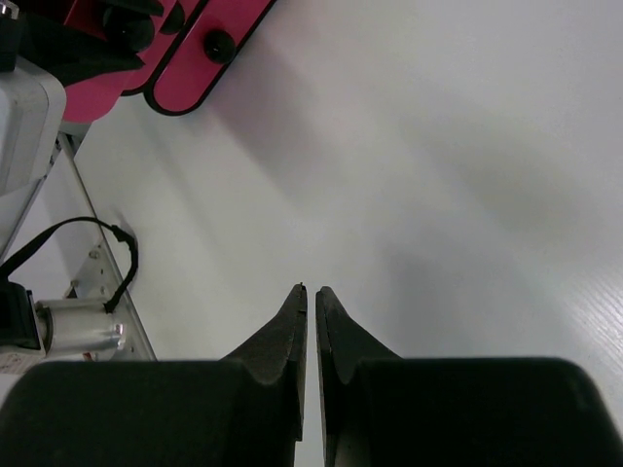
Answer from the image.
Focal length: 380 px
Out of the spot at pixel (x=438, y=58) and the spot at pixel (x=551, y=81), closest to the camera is the spot at pixel (x=551, y=81).
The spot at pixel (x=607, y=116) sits 22.0 centimeters from the camera.
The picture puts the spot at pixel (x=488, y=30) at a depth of 26.0 centimeters.
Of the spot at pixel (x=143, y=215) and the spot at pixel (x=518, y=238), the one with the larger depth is the spot at pixel (x=143, y=215).
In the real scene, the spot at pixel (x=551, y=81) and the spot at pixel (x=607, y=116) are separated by 3.9 centimeters, point to point.
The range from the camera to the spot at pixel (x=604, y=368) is 21.1 centimeters.
